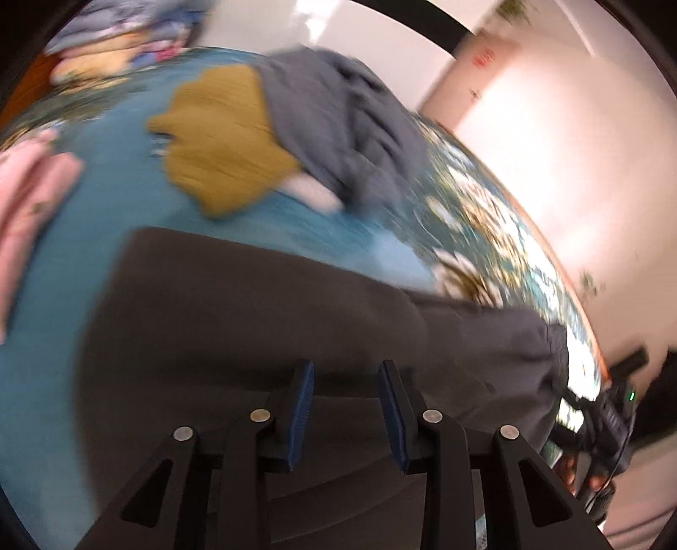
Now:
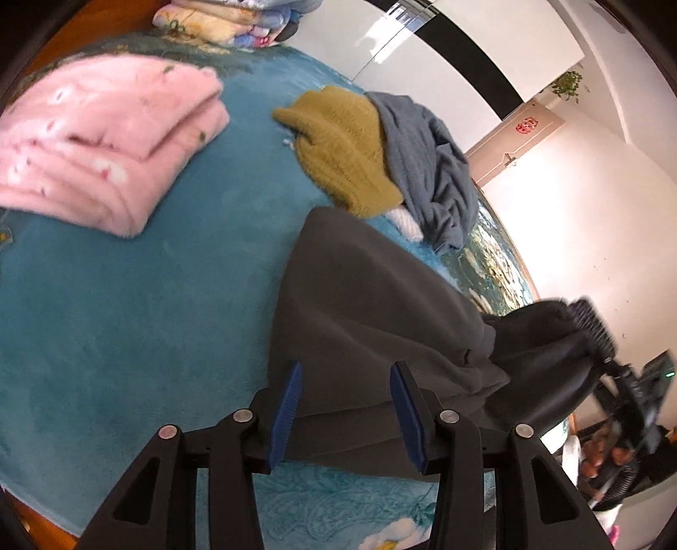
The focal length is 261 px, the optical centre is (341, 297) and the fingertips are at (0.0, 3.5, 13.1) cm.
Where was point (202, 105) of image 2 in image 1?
[30, 178]
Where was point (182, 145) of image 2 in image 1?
[15, 234]
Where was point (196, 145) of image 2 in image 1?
[31, 222]
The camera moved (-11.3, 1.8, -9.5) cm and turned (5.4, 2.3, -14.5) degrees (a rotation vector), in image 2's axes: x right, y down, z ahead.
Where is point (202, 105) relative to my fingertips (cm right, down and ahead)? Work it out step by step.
Match in image 1: (30, 178)
Lens distortion: too large to triangulate
Depth ≈ 17.7 cm
Right of the camera ≈ -13.8 cm
Down from the camera ≈ -19.1 cm
Offset = (right, down, depth) - fingertips = (-13.8, -19.1, 17.7) - (0.0, 3.5, 13.1) = (-13.8, -22.6, 4.6) cm
If I closed now, would that point be between the fingertips? no
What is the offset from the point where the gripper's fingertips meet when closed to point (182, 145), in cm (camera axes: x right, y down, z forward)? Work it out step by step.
Match in image 1: (15, 234)
Lens distortion: too large to triangulate
Depth ≈ 16.7 cm
Right of the camera ≈ -13.9 cm
Down from the camera ≈ -13.3 cm
Offset = (right, down, depth) - fingertips = (-13.9, -13.3, 16.7) - (0.0, 3.5, 13.1) = (-13.9, -16.8, 3.6) cm
If I closed now, would that point be between the fingertips? no
